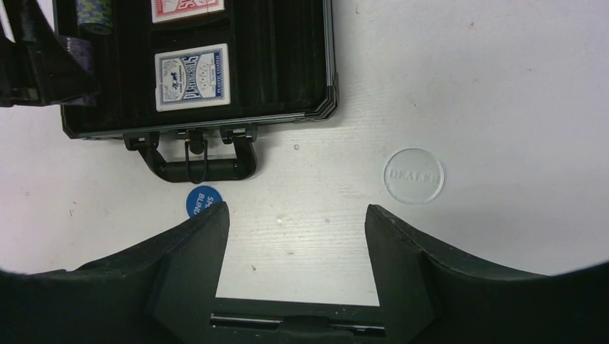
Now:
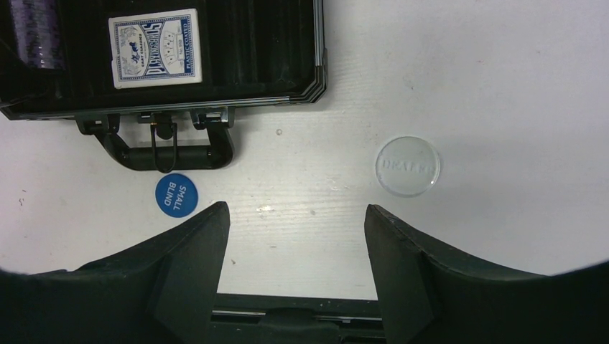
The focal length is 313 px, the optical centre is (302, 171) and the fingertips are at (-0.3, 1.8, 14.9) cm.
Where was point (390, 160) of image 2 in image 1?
[398, 171]
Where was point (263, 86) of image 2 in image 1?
[282, 105]
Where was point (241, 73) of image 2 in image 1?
[264, 96]
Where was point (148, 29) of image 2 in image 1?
[187, 61]
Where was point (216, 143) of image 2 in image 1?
[241, 156]
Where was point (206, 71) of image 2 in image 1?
[234, 94]
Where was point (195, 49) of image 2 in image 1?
[225, 76]
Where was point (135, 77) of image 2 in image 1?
[174, 101]
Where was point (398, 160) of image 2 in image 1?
[405, 171]
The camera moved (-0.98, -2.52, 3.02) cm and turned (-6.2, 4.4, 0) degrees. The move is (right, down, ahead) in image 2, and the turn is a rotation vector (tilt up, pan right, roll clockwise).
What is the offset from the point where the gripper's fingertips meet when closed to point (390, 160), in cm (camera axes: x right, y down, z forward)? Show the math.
Same point in image 1: (398, 171)
Lens distortion: small
Corrected for the turn = (398, 171) rotated by (6.2, -4.4, 0) degrees = (373, 137)
Disparity in y = 137 − 160 = -23 px
Pixels from centre = 137 − 171 = -34 px
Depth = (focal length × move down − pixels from centre × move ahead) ÷ disparity = (313 × (-2.52) − (-34) × 3.02) ÷ (-23) = (-788.76 − (-102.68)) ÷ (-23) = -686.08 ÷ (-23) = 29.8 cm
Right of the camera = (x − centre x) × depth ÷ focal length = (390 − 302) × 29.8 ÷ 313 = 8.4 cm
Down from the camera = (y − centre y) × depth ÷ focal length = (160 − 171) × 29.8 ÷ 313 = -1.0 cm
From the fingertips = (right, down, depth) − fingertips = (8.4, -1.0, 29.8) − (-0.3, 1.8, 14.9) = (8.7, -2.8, 14.9) cm
Would the fingertips close on that exact spot? no
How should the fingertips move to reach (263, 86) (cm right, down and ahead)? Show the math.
Same point in image 1: (282, 105)
Lens distortion: small
Corrected for the turn = (282, 105) rotated by (6.2, -4.4, 0) degrees = (257, 68)
Disparity in y = 68 − 86 = -18 px
Pixels from centre = 68 − 171 = -103 px
Depth = (focal length × move down − pixels from centre × move ahead) ÷ disparity = (313 × (-2.52) − (-103) × 3.02) ÷ (-18) = (-788.76 − (-311.06)) ÷ (-18) = -477.7 ÷ (-18) = 26.5 cm
Right of the camera = (x − centre x) × depth ÷ focal length = (263 − 302) × 26.5 ÷ 313 = -3.3 cm
Down from the camera = (y − centre y) × depth ÷ focal length = (86 − 171) × 26.5 ÷ 313 = -7.2 cm
From the fingertips = (right, down, depth) − fingertips = (-3.3, -7.2, 26.5) − (-0.3, 1.8, 14.9) = (-3.0, -9.0, 11.6) cm
Would the fingertips close on that exact spot? no
